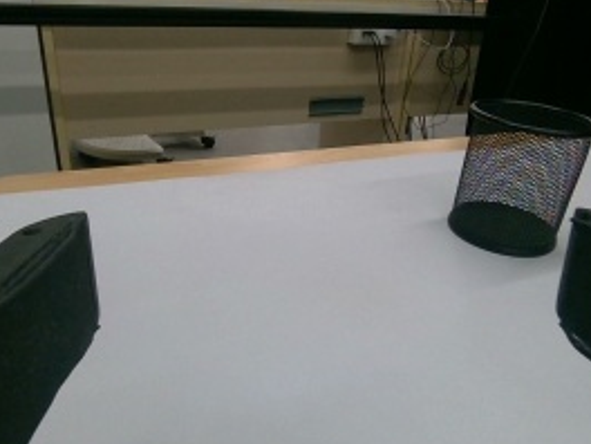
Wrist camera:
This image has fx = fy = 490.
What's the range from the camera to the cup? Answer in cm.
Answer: 33.9 cm
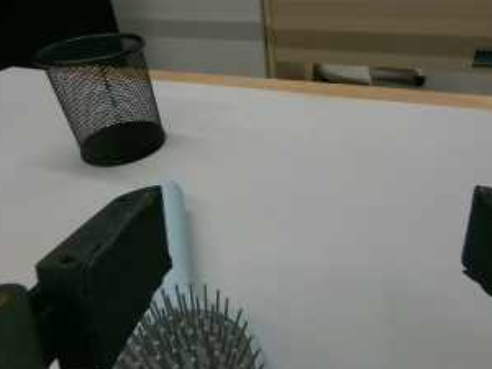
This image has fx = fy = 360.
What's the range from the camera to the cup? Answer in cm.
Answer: 29.7 cm
